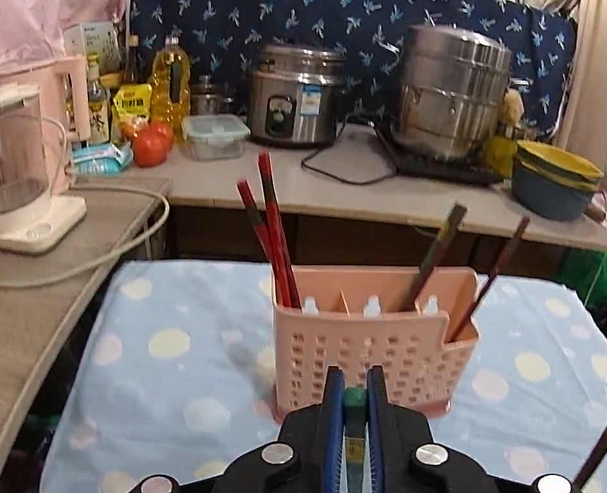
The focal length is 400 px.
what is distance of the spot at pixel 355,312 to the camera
Approximately 36.4 cm.
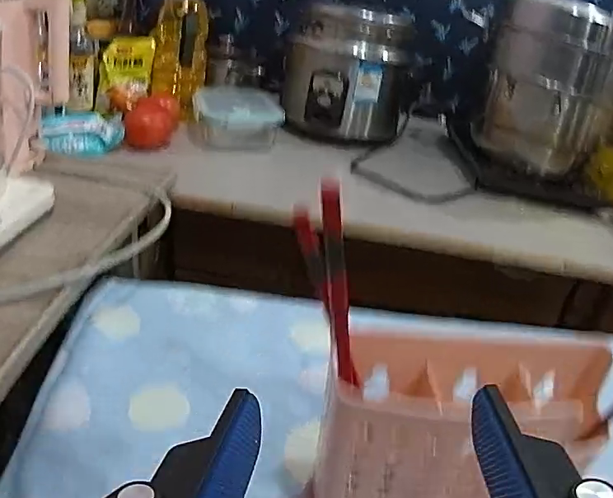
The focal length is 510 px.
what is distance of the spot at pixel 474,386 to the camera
Approximately 31.0 cm.
